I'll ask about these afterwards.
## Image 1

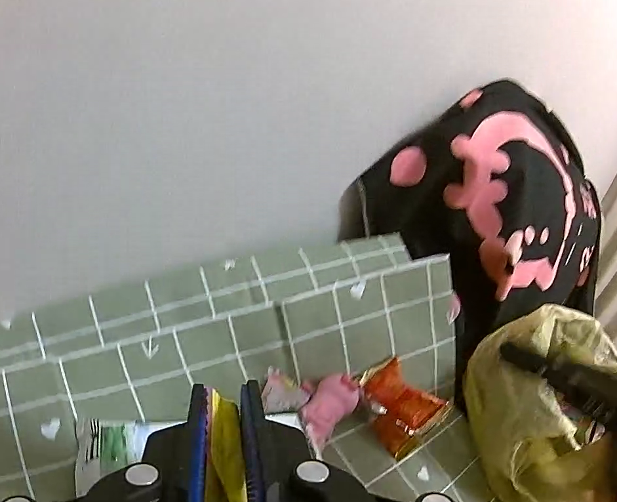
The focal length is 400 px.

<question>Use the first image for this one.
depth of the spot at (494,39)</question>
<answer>37.5 centimeters</answer>
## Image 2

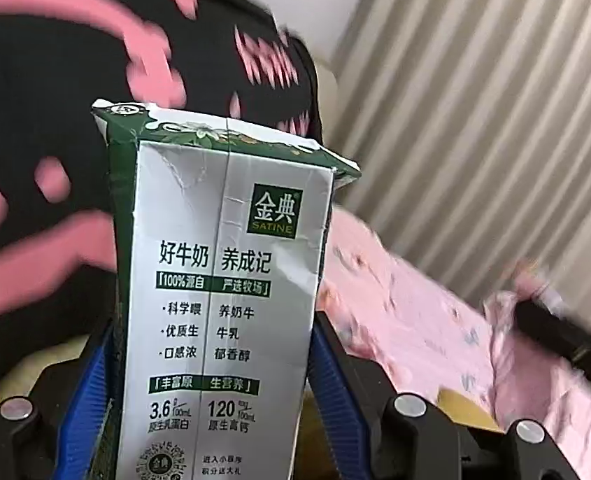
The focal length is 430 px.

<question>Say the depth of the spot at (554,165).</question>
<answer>172.5 centimeters</answer>
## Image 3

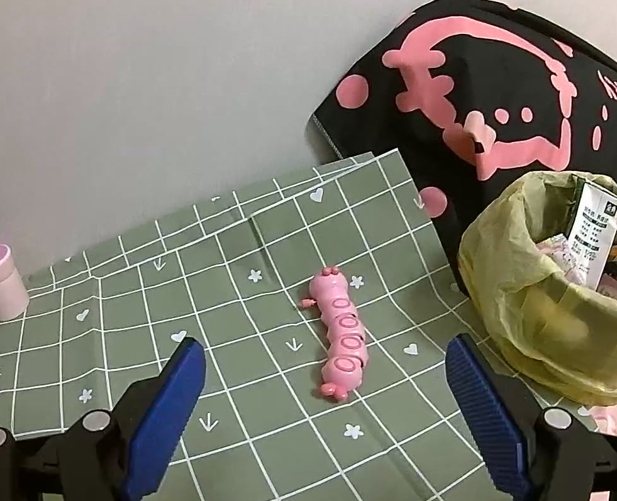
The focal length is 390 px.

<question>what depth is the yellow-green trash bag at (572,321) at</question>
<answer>25.3 centimeters</answer>
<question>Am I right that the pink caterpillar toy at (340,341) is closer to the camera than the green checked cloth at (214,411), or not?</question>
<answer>No</answer>
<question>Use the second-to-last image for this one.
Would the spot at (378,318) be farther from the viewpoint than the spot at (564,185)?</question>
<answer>No</answer>
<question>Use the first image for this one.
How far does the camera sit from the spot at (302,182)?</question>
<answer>34.9 centimeters</answer>
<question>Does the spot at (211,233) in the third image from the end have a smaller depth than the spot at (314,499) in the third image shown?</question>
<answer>No</answer>
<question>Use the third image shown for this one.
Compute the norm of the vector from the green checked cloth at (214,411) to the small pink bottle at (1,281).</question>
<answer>25.8 centimeters</answer>
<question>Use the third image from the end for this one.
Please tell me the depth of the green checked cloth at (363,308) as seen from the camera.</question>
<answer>36.0 centimeters</answer>
